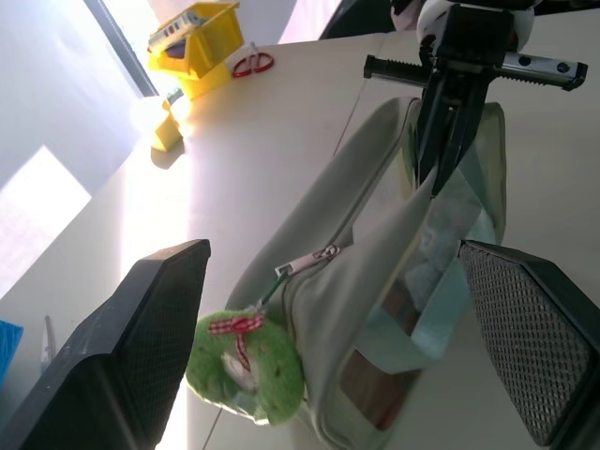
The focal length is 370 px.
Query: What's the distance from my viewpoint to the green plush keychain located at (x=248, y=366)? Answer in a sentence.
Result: In this image, the depth of the green plush keychain located at (x=248, y=366) is roughly 21.4 cm.
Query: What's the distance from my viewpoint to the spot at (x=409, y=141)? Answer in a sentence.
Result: In this image, the depth of the spot at (x=409, y=141) is roughly 22.7 cm.
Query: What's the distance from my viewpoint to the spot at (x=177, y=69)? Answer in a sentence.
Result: In this image, the depth of the spot at (x=177, y=69) is roughly 70.8 cm.
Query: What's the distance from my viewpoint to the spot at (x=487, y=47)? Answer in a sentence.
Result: In this image, the depth of the spot at (x=487, y=47) is roughly 20.1 cm.
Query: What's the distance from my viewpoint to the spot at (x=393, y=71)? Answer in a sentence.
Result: In this image, the depth of the spot at (x=393, y=71) is roughly 26.2 cm.
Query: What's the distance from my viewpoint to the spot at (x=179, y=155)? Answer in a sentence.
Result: In this image, the depth of the spot at (x=179, y=155) is roughly 65.2 cm.
